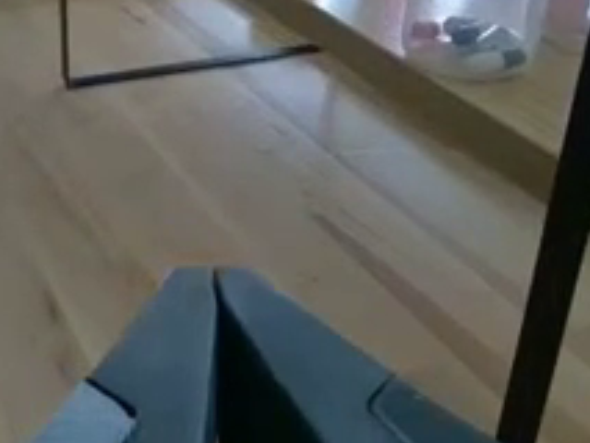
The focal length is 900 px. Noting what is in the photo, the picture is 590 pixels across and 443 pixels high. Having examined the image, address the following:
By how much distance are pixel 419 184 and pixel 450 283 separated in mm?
85

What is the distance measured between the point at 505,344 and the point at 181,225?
0.15 meters

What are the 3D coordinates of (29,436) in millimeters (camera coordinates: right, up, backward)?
(-93, -75, -308)

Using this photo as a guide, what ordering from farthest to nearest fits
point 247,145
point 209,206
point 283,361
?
point 247,145
point 209,206
point 283,361

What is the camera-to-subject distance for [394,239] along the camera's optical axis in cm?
44.0

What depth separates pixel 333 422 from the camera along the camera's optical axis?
0.07 m

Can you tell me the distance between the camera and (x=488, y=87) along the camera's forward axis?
0.23 meters

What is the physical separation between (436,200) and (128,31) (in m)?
0.28

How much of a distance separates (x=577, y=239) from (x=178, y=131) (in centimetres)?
34.2

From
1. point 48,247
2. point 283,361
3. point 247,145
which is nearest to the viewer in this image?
point 283,361

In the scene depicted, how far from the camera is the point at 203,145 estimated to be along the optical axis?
50.3 centimetres

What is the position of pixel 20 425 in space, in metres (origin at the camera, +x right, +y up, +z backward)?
(-0.097, -0.072, -0.312)

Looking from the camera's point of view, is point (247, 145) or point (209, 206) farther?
point (247, 145)

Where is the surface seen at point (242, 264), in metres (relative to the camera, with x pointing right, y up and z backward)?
(-0.025, -0.019, -0.408)

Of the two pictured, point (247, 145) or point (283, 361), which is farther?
point (247, 145)

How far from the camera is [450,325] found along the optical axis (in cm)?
39.0

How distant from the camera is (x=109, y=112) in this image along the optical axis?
527 millimetres

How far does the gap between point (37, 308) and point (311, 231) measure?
5.48 inches

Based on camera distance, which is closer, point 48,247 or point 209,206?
point 48,247

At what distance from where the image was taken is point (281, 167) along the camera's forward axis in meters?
0.49

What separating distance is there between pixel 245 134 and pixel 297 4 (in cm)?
23.5

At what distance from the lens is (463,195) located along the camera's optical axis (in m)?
0.48

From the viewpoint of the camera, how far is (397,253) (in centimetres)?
43.1
